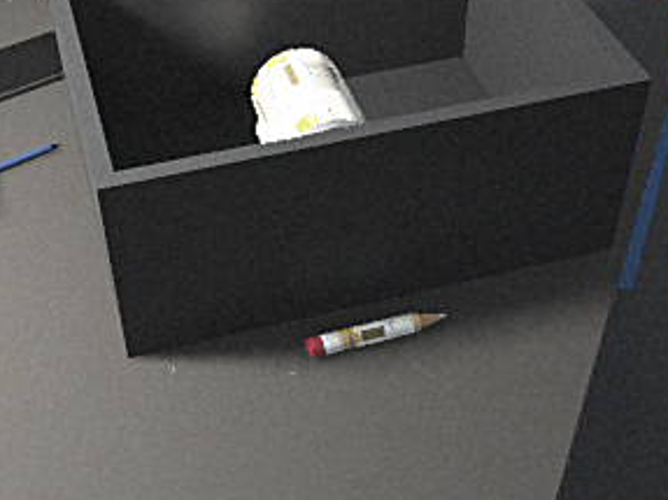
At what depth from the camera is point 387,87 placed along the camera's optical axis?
3.561 feet

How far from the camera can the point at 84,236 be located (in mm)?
942

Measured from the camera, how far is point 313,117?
842 millimetres

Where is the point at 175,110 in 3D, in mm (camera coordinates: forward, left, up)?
(1059, 150, 132)

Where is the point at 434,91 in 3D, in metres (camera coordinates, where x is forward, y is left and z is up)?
(1.080, -0.095, 0.151)

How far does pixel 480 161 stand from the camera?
2.681ft

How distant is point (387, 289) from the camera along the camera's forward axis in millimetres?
882

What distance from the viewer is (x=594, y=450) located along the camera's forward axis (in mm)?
1625

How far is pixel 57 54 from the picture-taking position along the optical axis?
1.12 metres

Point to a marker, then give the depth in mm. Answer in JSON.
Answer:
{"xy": [368, 333], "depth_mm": 849}

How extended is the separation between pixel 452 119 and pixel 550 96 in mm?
75

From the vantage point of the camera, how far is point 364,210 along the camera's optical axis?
81.5 centimetres

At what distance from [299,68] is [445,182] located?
158 mm
